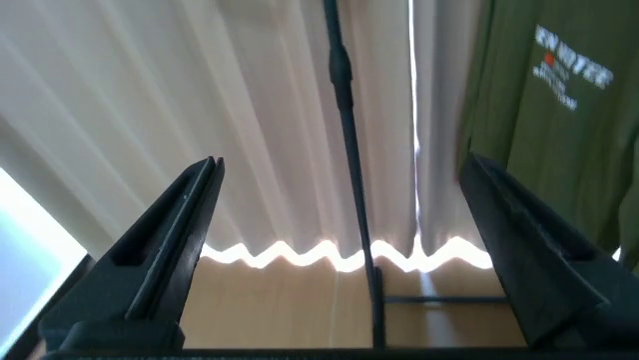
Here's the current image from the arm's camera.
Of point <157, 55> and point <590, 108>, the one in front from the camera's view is point <590, 108>.
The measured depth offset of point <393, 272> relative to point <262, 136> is 240 millimetres.
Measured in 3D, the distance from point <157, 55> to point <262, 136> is 315 millimetres.
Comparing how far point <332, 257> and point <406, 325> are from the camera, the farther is point <332, 257>.
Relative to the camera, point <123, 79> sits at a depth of 836 millimetres.
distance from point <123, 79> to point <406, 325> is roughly 1062 millimetres
